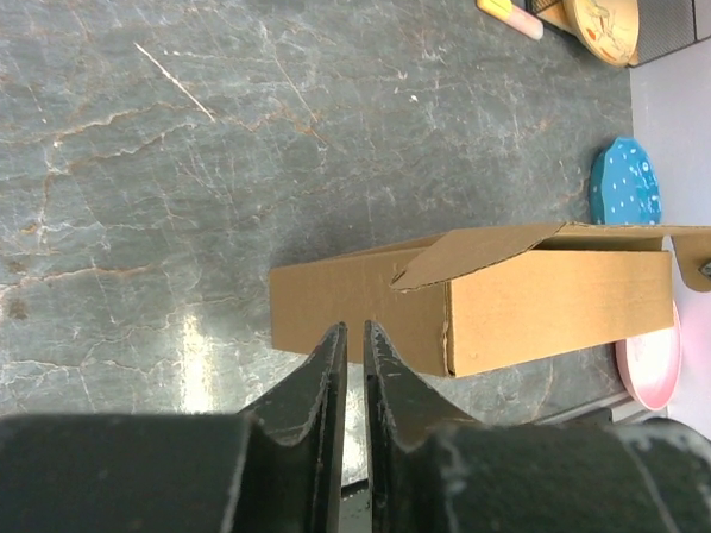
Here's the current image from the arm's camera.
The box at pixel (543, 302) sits 25.4 cm from the camera.
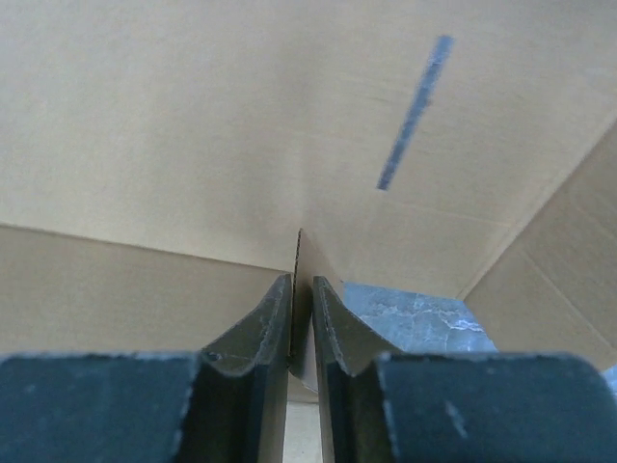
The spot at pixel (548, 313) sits 15.6 cm from the camera.
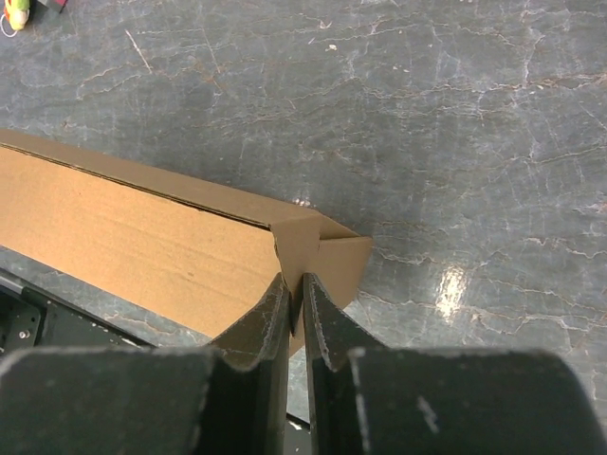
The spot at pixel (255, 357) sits 7.2 cm from the camera.
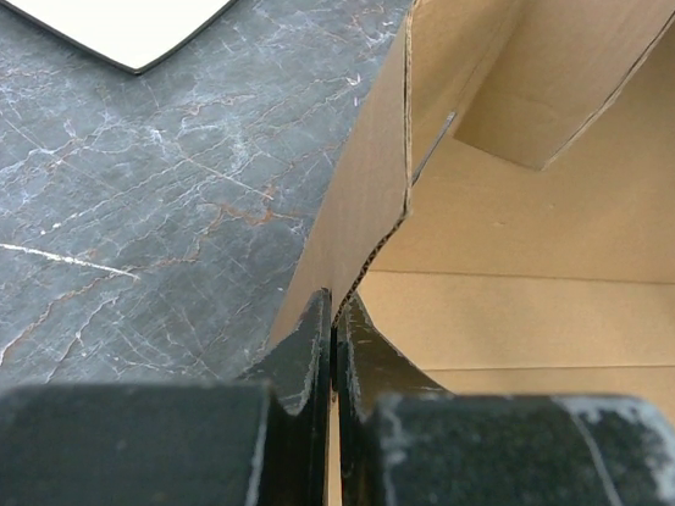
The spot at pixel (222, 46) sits 32.0 cm from the camera.
